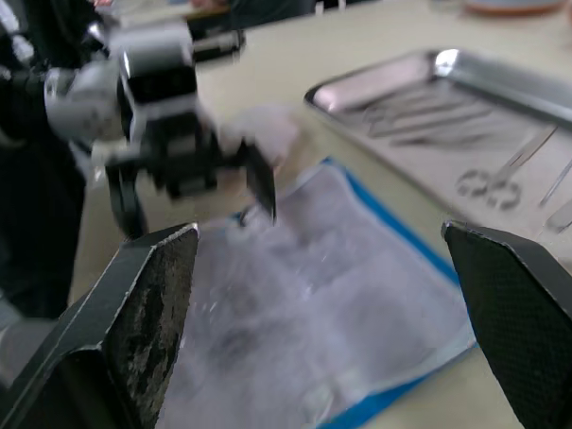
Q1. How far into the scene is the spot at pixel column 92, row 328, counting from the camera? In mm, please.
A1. 57 millimetres.

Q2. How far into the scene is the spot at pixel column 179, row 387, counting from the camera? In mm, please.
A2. 183 millimetres.

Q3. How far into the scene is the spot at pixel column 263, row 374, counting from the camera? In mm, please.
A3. 183 millimetres.

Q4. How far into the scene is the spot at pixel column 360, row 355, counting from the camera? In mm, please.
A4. 185 millimetres.

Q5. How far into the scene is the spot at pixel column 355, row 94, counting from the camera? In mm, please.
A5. 412 millimetres.

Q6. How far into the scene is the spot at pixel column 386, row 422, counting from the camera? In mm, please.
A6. 161 millimetres.

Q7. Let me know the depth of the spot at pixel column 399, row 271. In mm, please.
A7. 222 millimetres.

